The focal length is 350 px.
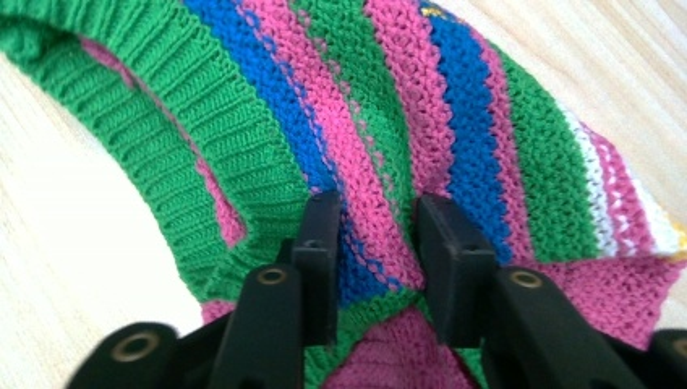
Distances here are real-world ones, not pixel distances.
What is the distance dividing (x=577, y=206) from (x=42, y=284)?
0.160m

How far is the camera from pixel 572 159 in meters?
0.085

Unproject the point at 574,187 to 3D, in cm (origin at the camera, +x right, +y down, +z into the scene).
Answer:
(5.7, -0.2, 8.5)

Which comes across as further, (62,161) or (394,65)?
(62,161)

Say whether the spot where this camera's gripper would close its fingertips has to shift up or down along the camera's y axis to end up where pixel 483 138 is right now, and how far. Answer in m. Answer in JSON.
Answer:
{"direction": "up", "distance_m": 0.021}

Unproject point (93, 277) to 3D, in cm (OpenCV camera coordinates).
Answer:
(-8.1, 2.7, 11.4)

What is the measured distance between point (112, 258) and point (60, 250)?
0.059 feet

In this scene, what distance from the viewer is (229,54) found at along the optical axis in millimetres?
88

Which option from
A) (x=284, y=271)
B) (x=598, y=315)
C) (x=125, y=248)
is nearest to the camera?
(x=284, y=271)

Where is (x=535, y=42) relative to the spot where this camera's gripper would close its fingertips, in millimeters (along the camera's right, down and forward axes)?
(59, -60, 11)

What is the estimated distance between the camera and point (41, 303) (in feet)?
0.370

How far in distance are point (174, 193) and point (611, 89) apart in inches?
5.70

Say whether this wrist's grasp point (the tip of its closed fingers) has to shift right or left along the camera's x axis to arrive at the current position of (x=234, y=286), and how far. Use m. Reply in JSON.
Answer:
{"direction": "left", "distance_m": 0.037}

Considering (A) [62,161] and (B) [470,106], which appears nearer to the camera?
(B) [470,106]

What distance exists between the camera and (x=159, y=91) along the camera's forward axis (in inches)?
3.58

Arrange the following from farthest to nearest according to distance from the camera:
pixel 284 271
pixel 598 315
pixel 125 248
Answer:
pixel 125 248, pixel 598 315, pixel 284 271

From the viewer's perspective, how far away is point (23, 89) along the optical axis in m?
0.124

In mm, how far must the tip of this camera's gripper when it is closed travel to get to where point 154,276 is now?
73

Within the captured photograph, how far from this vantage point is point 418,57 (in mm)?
86

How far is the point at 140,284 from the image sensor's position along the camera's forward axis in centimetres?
11.3

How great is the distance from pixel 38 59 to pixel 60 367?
93 millimetres

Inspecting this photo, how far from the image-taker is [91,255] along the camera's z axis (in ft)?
0.377

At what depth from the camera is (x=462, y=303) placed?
70 mm

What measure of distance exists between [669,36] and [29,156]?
0.740 feet

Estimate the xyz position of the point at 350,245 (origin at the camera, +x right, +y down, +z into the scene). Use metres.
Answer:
(0.002, 0.013, 0.090)

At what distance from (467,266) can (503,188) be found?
31 millimetres
